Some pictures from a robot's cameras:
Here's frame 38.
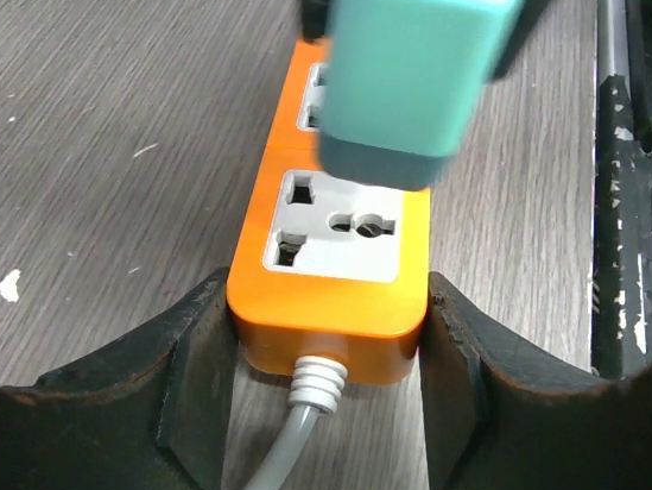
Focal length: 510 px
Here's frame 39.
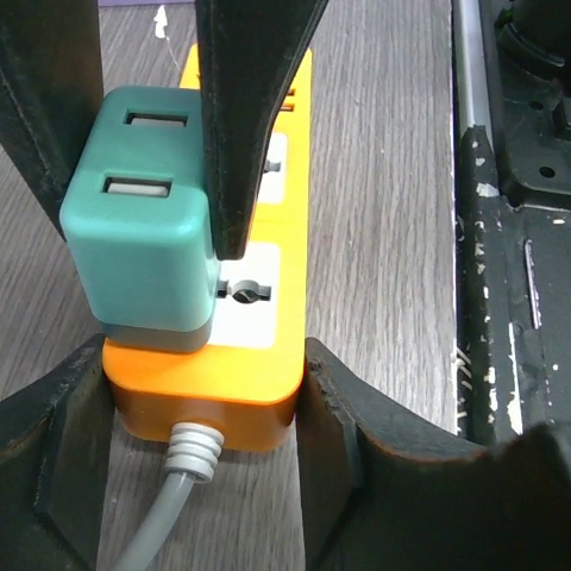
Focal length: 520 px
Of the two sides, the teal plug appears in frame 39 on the left.
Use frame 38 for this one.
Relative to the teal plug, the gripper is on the left.
